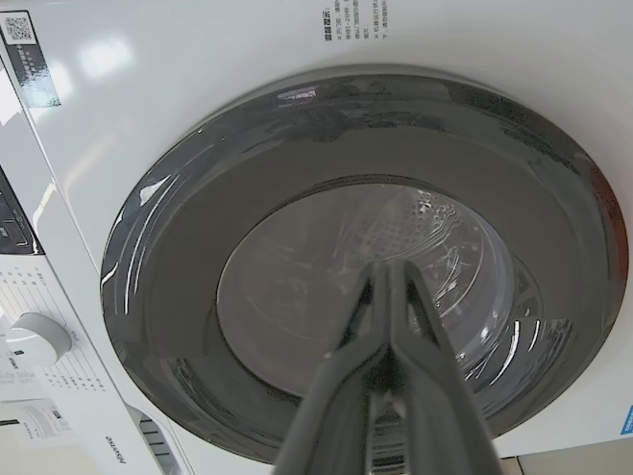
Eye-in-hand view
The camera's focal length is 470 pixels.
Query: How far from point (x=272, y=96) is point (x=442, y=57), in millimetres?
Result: 140 mm.
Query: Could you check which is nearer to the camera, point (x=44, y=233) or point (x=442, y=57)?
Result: Point (x=442, y=57).
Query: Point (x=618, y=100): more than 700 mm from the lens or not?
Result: No.
